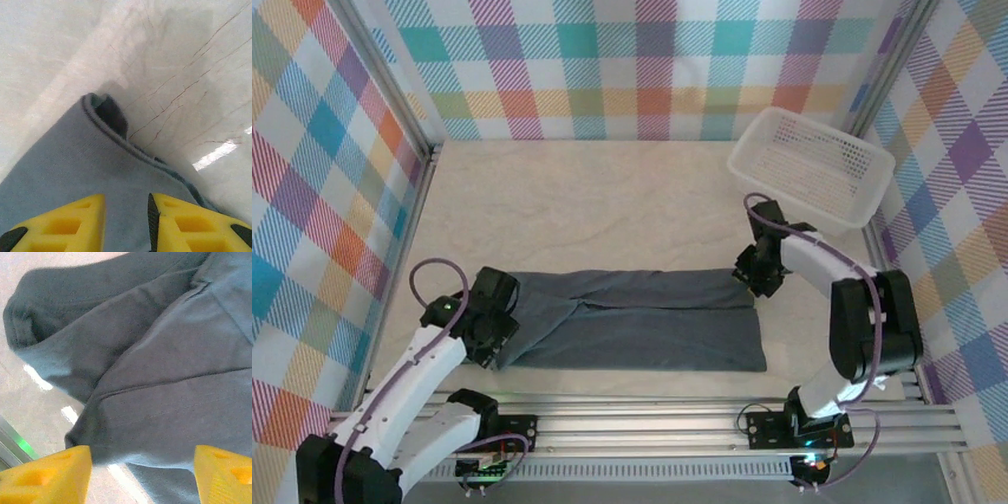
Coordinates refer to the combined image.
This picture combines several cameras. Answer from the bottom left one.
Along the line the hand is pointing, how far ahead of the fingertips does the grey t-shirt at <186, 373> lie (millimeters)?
Estimated 76 millimeters.

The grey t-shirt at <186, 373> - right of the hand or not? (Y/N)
Y

